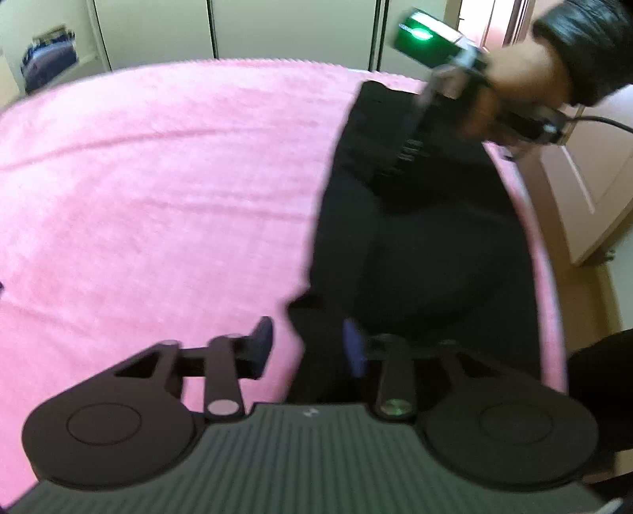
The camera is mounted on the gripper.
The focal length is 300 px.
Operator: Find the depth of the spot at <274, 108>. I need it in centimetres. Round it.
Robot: 41
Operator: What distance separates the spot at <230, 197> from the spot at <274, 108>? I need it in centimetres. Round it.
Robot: 20
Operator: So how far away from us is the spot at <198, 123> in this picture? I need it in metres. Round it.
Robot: 0.39
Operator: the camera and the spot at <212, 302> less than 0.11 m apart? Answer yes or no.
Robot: no
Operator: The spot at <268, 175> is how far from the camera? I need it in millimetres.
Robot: 322
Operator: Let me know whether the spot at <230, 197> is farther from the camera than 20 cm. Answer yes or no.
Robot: yes
